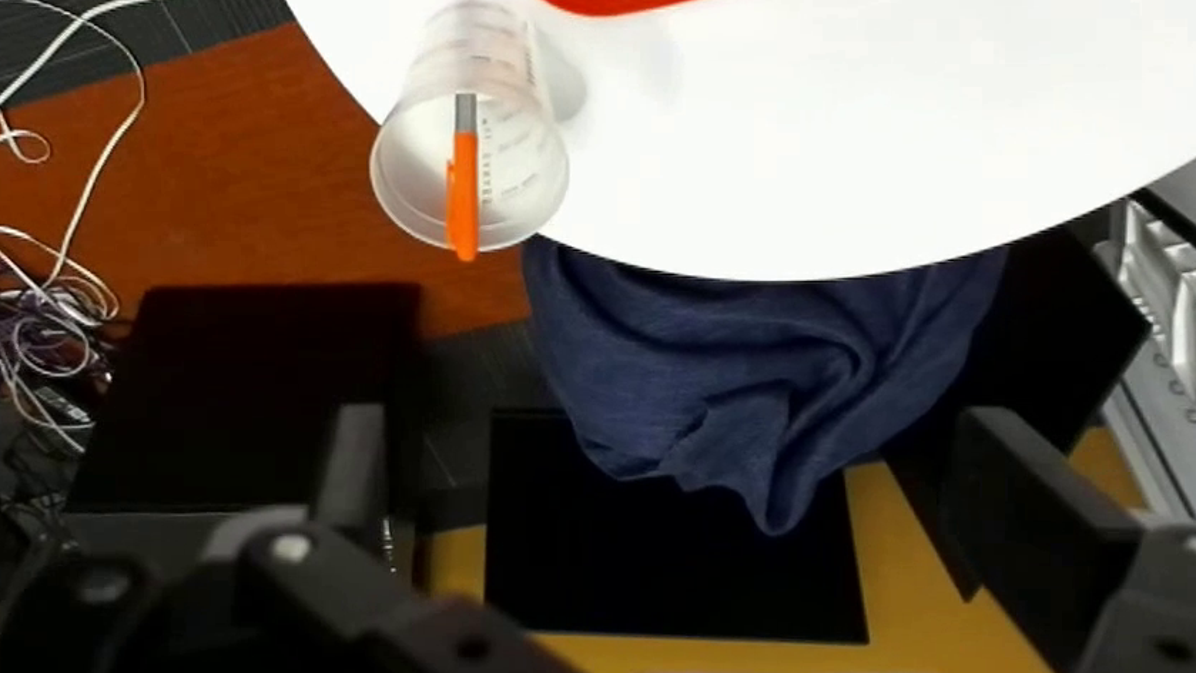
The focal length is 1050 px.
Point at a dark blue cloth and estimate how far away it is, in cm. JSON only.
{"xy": [733, 385], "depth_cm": 82.9}
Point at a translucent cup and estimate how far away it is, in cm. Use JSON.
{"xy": [486, 57], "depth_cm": 47.8}
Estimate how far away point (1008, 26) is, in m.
0.552
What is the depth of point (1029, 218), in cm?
65.0
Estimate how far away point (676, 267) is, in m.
0.670
